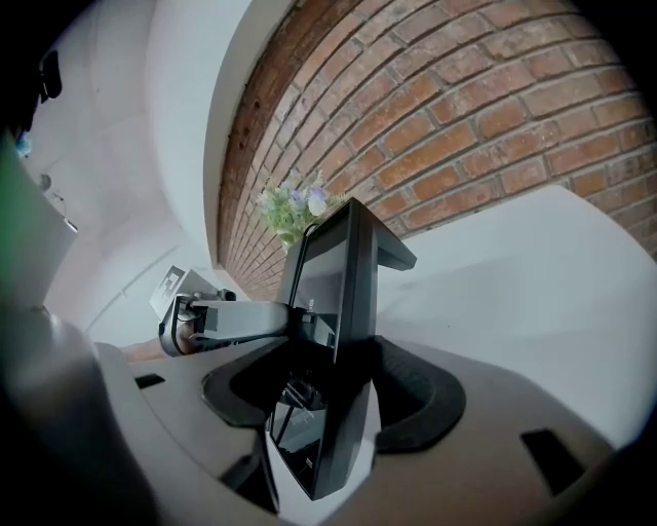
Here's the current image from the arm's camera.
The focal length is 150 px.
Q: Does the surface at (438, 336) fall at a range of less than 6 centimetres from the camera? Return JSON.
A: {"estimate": false}
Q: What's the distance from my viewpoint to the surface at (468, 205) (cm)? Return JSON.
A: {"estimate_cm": 25.8}
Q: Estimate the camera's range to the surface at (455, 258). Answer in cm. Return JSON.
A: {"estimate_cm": 21.6}
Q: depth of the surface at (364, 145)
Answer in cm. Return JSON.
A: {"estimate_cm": 30.8}
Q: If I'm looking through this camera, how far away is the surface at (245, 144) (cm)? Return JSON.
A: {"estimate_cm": 49.0}
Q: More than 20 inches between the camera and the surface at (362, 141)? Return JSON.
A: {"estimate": false}
